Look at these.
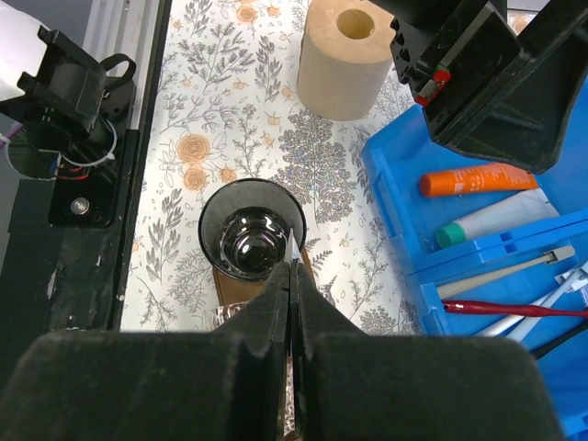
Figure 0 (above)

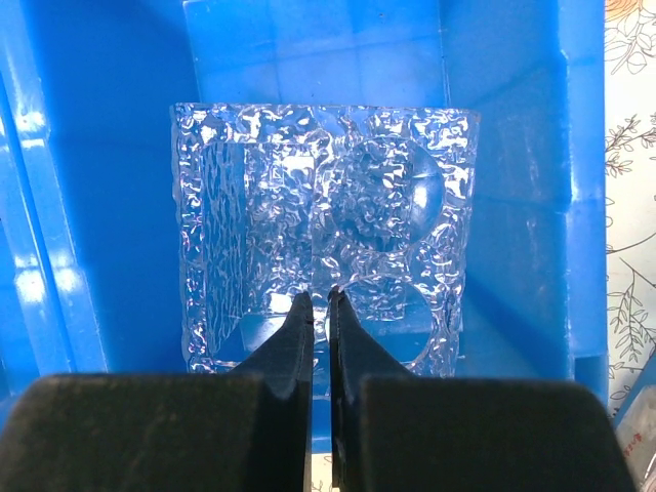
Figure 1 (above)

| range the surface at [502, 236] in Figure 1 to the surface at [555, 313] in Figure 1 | 4 centimetres. |
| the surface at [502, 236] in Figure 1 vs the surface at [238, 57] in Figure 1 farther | The surface at [238, 57] in Figure 1. |
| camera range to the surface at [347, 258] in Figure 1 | 15 centimetres. |
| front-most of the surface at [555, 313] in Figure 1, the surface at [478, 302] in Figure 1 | The surface at [555, 313] in Figure 1. |
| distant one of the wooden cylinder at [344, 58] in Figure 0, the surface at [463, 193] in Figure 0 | The surface at [463, 193] in Figure 0. |
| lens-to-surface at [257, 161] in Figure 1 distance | 14 centimetres. |
